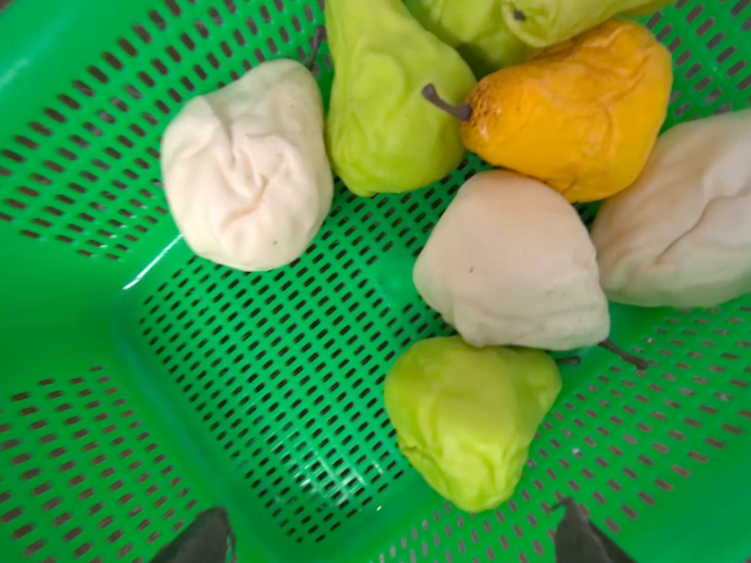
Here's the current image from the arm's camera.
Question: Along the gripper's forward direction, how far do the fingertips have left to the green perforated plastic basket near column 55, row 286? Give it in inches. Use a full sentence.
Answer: To be level with the green perforated plastic basket near column 55, row 286, the gripper must still advance 4.0 inches.

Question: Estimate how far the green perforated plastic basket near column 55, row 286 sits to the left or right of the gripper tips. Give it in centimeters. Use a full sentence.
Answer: The sideways correction needed to align the end effector with the green perforated plastic basket near column 55, row 286 is 16.7 centimeters to the left.

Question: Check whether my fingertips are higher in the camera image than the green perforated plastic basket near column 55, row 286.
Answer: No.

